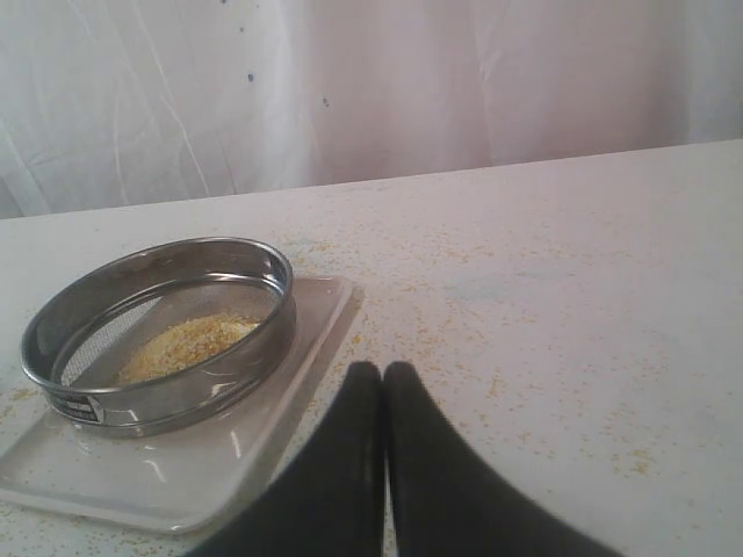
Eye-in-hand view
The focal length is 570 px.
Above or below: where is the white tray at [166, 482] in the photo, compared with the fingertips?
In the photo, the white tray at [166, 482] is below the fingertips.
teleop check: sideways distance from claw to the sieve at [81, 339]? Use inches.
That's 9.5 in left.
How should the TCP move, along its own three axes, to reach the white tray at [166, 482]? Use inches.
You'd move 4.9 in left, 7.1 in down and 7.2 in forward.
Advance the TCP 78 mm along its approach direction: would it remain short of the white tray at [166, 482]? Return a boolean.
true
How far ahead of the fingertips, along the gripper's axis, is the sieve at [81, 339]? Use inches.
It's 13.1 in.
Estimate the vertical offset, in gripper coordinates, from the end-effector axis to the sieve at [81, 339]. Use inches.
The TCP, moving up or down in the end effector's frame to center on the sieve at [81, 339], needs to go 6.4 in down.
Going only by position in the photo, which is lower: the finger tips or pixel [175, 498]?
Pixel [175, 498] is lower in the photo.
